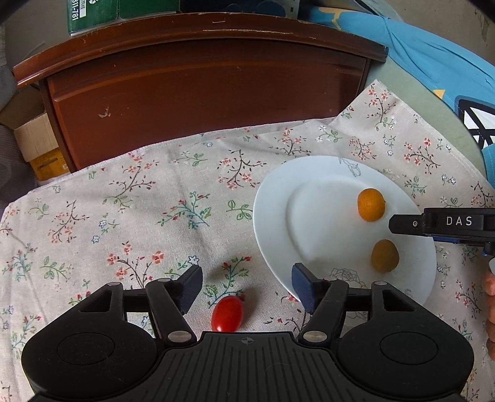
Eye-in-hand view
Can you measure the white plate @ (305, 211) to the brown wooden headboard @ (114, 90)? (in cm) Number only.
24.0
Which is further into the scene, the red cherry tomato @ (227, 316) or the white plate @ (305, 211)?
white plate
